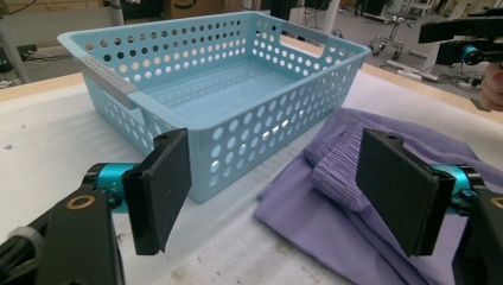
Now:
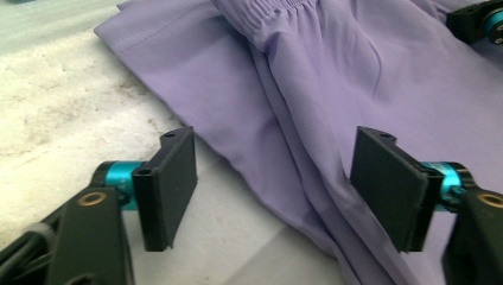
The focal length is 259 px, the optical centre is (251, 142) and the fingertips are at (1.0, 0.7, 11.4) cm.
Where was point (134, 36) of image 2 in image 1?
[276, 213]
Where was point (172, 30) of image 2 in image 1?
[294, 204]
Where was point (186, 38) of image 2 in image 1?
[305, 207]
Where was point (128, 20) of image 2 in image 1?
[269, 205]
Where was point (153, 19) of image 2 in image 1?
[282, 200]
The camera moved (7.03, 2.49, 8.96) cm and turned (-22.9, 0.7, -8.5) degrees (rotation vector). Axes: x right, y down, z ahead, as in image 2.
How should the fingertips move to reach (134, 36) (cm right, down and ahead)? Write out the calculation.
Same point in image 1: (276, 213)
Lens distortion: small
With the camera's turn undone = (276, 213) rotated by (22.9, -0.7, 8.5) degrees = (269, 111)
Parallax in x = 269 - 134 = 135 px
Pixels from centre = 269 - 251 = 18 px
Depth = (focal length * move right - pixels from centre * move ahead) / parallax = (259 * 7.03 - 18 * 8.96) / 135 = (1820.77 - 161.28) / 135 = 1659.49 / 135 = 12.3 cm
Right of the camera = (x - centre x) * depth / focal length = (134 - 251) * 12.3 / 259 = -5.6 cm
Down from the camera = (y - centre y) * depth / focal length = (36 - 142) * 12.3 / 259 = -5.0 cm
From the fingertips = (right, down, depth) - fingertips = (-5.6, -5.0, 12.3) - (1.0, 0.7, 11.4) = (-6.6, -5.7, 0.9) cm
Is that point where the fingertips would close? no
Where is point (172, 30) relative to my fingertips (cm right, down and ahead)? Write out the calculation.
Same point in image 1: (294, 204)
Lens distortion: small
With the camera's turn undone = (294, 204) rotated by (22.9, -0.7, 8.5) degrees = (288, 105)
Parallax in x = 288 - 172 = 116 px
Pixels from centre = 288 - 251 = 37 px
Depth = (focal length * move right - pixels from centre * move ahead) / parallax = (259 * 7.03 - 37 * 8.96) / 116 = (1820.77 - 331.52) / 116 = 1489.25 / 116 = 12.8 cm
Right of the camera = (x - centre x) * depth / focal length = (172 - 251) * 12.8 / 259 = -3.9 cm
Down from the camera = (y - centre y) * depth / focal length = (30 - 142) * 12.8 / 259 = -5.5 cm
From the fingertips = (right, down, depth) - fingertips = (-3.9, -5.5, 12.8) - (1.0, 0.7, 11.4) = (-4.9, -6.2, 1.4) cm
Is that point where the fingertips would close? no
